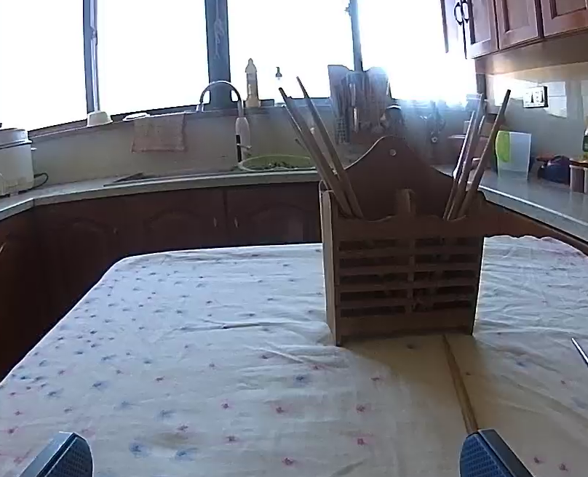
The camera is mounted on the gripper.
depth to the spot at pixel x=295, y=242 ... 1.5 metres
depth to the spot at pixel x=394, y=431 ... 0.3 metres
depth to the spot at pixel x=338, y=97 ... 1.8 metres
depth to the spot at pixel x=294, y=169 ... 1.5 metres
